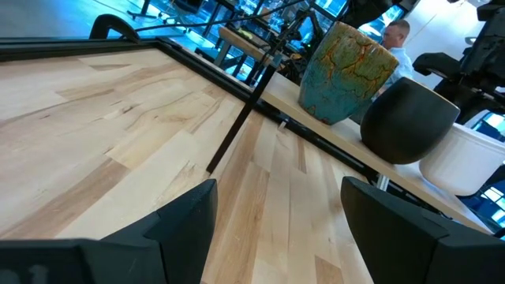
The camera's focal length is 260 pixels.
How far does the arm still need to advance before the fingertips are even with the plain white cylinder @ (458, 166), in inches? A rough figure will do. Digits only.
9
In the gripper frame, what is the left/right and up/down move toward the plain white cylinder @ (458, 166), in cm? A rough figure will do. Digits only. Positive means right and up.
(29, -10)
